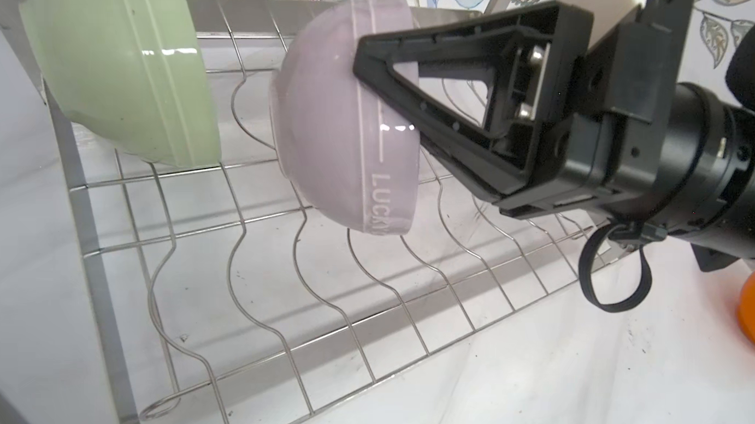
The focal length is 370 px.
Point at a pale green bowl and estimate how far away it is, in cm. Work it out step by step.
Location: (105, 15)
Opposite edges: (44, 76), (196, 36)
Apparent size = √((196 - 44)² + (76 - 36)²) = 157 px
Real size ≈ 7.3 cm
Distance = focal length × real size / apparent size = 370 × 7.3 / 157 = 17.2 cm
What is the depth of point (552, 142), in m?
0.126
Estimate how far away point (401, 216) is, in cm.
18.2
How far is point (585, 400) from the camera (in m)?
0.306
